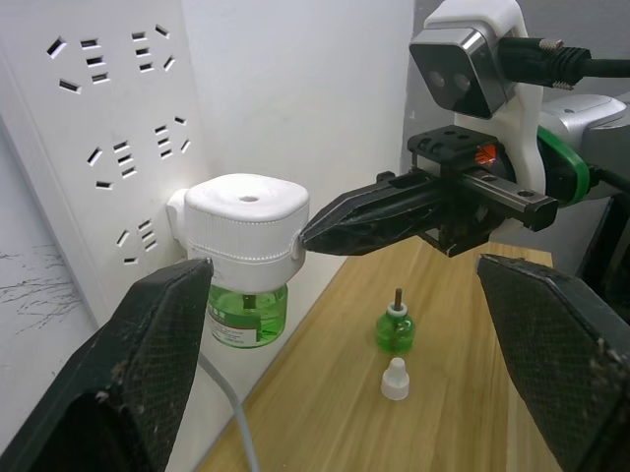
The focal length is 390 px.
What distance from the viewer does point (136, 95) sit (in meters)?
0.18

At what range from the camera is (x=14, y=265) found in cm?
16.3

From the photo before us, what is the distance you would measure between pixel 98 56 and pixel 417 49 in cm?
13.5

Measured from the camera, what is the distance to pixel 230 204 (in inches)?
6.68

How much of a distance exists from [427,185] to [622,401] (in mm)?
136

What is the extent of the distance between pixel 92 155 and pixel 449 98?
16.0cm

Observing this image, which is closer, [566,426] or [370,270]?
[566,426]

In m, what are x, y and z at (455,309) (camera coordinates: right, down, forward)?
(0.172, 0.089, 0.463)

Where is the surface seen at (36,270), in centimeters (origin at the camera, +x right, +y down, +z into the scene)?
(-12.4, 1.6, 17.1)

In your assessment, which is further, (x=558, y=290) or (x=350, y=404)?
(x=350, y=404)

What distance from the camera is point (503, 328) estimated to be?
0.09m

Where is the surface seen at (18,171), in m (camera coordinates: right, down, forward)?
(-0.117, -0.026, 0.151)

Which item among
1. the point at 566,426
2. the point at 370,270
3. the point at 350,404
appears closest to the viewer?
the point at 566,426

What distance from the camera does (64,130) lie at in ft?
0.49

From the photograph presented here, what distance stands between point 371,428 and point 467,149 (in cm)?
26.2

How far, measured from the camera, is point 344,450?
31.5cm

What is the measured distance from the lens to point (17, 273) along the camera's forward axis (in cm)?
16.5

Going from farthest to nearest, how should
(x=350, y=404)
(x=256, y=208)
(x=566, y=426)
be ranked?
(x=350, y=404) → (x=256, y=208) → (x=566, y=426)

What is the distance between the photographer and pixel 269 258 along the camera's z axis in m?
0.17

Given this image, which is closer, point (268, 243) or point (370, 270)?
point (268, 243)

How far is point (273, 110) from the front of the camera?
0.33 m

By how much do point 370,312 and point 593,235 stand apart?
0.65 m

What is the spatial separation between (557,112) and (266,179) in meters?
0.16
